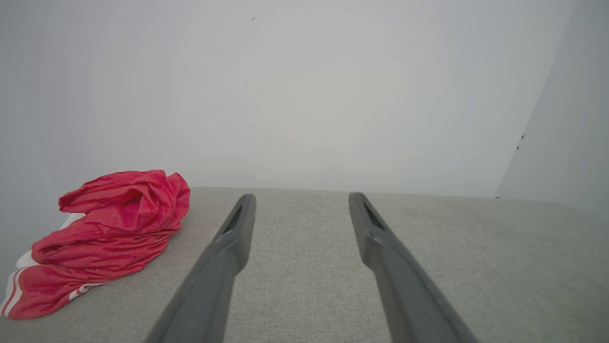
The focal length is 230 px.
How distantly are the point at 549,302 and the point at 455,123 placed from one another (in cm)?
49.2

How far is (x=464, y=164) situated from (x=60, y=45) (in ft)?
3.58

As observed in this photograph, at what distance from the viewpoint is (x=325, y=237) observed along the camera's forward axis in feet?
1.13

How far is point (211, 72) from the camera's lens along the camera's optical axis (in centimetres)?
54.3

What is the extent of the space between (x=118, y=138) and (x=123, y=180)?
15.20 inches

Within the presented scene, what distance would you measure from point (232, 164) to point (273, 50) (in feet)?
1.01

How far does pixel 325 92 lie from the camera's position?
582 millimetres

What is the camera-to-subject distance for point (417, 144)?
660mm

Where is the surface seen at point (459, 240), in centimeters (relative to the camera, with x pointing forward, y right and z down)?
(35.5, 23.9, 11.5)

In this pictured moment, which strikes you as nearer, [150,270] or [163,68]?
[150,270]

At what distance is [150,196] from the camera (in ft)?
0.93

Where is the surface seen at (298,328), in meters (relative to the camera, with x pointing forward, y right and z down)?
(0.224, -0.006, 0.158)

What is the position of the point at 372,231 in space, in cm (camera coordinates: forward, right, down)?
(7.8, 2.3, 2.2)

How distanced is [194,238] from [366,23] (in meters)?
0.56

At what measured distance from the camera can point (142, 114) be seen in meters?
0.57

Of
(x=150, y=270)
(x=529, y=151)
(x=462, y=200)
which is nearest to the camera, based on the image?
(x=150, y=270)

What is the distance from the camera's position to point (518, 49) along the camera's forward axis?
580 millimetres

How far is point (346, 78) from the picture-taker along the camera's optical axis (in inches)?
22.59

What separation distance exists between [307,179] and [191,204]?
32.9cm

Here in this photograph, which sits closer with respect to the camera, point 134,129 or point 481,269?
point 481,269

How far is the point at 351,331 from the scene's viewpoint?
0.737 ft

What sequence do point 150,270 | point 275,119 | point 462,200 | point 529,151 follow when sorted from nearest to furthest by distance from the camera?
point 150,270 < point 462,200 < point 275,119 < point 529,151

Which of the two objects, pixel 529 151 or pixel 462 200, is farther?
pixel 529 151
